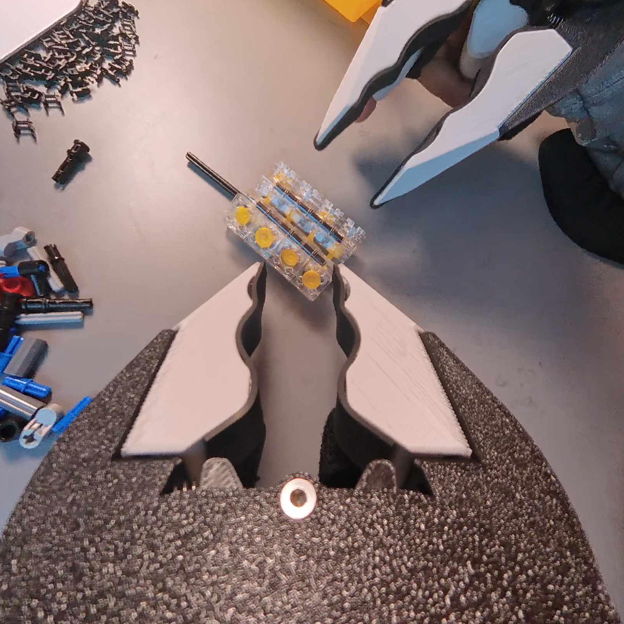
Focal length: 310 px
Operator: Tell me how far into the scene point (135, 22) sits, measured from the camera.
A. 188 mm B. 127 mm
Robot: A
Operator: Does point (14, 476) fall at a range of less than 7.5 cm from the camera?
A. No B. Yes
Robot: A
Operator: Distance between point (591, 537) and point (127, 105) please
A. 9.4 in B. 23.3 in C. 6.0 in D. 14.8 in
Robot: D
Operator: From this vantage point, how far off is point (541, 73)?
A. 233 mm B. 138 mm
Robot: B
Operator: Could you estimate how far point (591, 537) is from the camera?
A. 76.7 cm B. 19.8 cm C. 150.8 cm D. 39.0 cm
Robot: B
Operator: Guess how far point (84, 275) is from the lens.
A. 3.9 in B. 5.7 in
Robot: B
